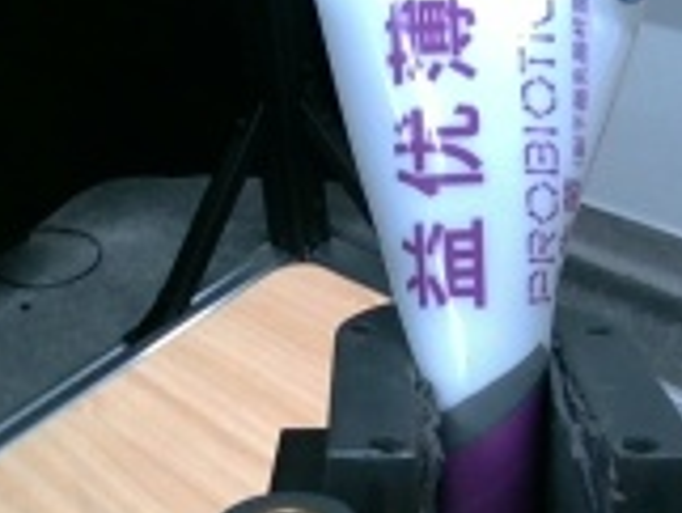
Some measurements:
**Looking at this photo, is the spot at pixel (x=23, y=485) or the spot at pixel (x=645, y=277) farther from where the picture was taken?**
The spot at pixel (x=645, y=277)

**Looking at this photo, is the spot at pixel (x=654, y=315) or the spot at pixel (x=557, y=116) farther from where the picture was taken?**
The spot at pixel (x=654, y=315)

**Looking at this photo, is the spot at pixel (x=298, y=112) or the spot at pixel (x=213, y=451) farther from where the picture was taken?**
The spot at pixel (x=298, y=112)

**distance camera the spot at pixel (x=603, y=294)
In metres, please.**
1.50 m

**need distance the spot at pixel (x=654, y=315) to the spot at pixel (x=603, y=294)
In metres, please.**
0.09 m

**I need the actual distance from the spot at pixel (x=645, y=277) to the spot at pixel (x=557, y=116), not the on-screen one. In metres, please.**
1.53 m

